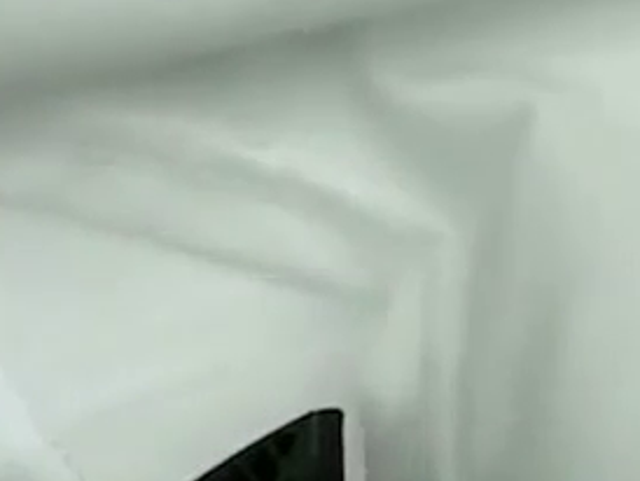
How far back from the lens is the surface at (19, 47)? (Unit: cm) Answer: 13.9 cm
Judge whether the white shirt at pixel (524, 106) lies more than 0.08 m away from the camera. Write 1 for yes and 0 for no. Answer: 1
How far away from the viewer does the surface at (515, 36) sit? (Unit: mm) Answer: 135 mm
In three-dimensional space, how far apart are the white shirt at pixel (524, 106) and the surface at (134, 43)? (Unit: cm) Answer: 5.0 cm
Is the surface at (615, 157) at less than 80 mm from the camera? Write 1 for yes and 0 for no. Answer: 0
